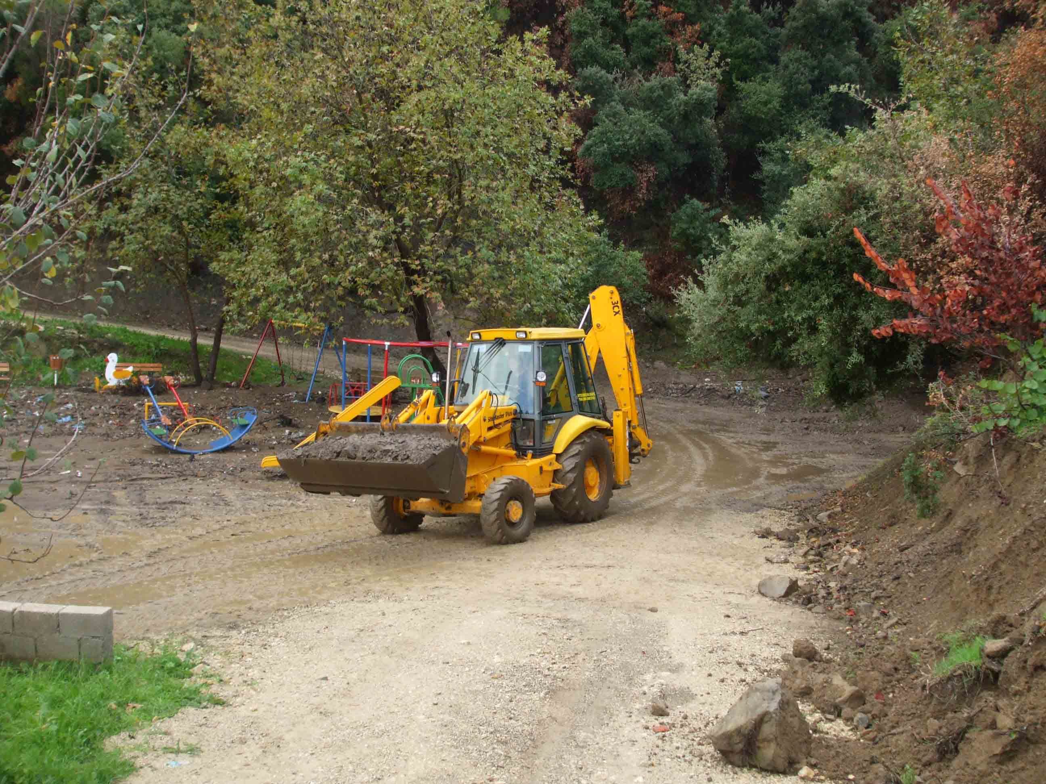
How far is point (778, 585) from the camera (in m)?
8.391
